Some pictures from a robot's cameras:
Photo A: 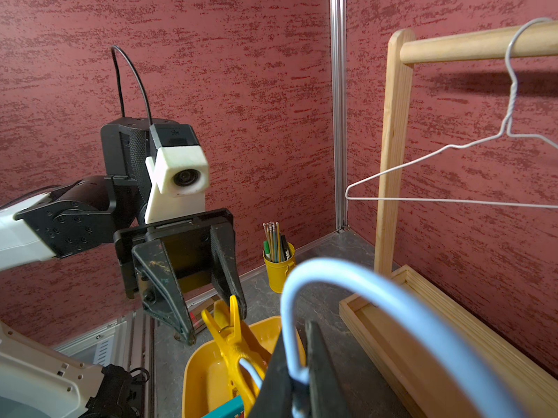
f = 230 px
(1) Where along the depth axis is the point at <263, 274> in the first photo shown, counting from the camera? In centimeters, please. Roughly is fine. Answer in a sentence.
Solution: The camera is separated from the point at <263, 274> in the first photo shown by 80 cm.
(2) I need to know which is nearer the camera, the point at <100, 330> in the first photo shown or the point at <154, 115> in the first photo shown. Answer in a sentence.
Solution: Comparing how far the point at <100, 330> in the first photo shown and the point at <154, 115> in the first photo shown are from the camera, the nearer is the point at <154, 115> in the first photo shown.
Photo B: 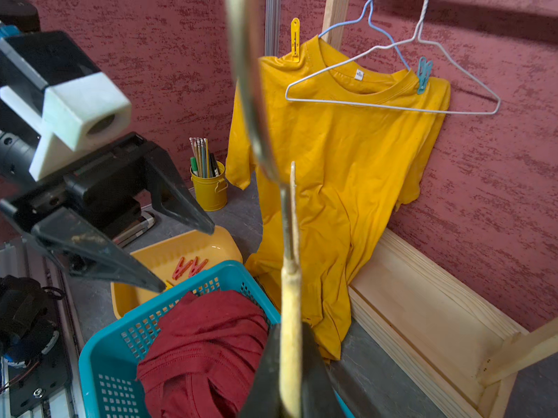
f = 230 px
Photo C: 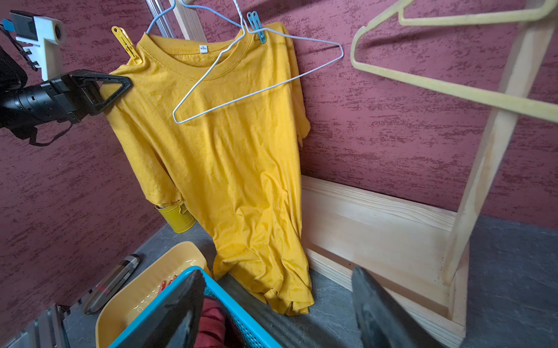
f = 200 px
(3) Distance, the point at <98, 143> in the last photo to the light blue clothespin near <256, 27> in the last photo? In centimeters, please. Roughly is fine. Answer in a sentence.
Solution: The point at <98, 143> in the last photo and the light blue clothespin near <256, 27> in the last photo are 60 cm apart.
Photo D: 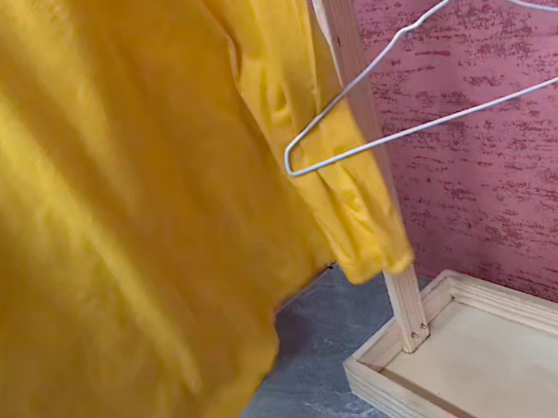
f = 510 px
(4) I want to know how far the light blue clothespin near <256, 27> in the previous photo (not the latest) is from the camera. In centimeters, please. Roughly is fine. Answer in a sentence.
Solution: The estimated depth of the light blue clothespin near <256, 27> in the previous photo (not the latest) from the camera is 39 cm.
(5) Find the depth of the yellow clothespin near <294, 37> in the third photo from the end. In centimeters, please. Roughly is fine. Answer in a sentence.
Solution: By my estimate, the yellow clothespin near <294, 37> in the third photo from the end is 37 cm from the camera.
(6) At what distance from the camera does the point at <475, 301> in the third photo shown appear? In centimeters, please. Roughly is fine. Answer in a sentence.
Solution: Seen from the camera, the point at <475, 301> in the third photo shown lies at a depth of 35 cm.
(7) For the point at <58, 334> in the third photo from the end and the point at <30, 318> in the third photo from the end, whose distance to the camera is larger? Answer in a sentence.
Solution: As for the point at <58, 334> in the third photo from the end and the point at <30, 318> in the third photo from the end, the farther away is the point at <58, 334> in the third photo from the end.
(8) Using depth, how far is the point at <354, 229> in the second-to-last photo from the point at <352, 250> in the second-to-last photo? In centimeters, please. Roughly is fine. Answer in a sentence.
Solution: The point at <354, 229> in the second-to-last photo and the point at <352, 250> in the second-to-last photo are 6 cm apart.
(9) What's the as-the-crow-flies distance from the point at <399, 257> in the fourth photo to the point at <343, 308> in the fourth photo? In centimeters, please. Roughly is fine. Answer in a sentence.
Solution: The 3D distance between the point at <399, 257> in the fourth photo and the point at <343, 308> in the fourth photo comes to 53 cm.
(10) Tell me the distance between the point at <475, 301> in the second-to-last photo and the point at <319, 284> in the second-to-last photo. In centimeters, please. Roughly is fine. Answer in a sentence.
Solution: The real-world distance between the point at <475, 301> in the second-to-last photo and the point at <319, 284> in the second-to-last photo is approximately 27 cm.
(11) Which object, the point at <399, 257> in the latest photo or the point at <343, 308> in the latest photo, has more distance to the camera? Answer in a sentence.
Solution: Between the point at <399, 257> in the latest photo and the point at <343, 308> in the latest photo, the more distant from the lens is the point at <343, 308> in the latest photo.
